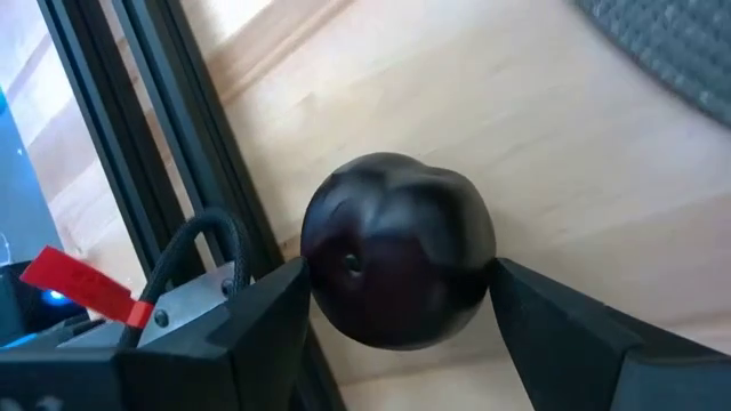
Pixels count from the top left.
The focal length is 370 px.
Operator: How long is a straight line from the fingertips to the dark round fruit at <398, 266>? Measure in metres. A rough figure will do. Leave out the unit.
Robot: 0.02
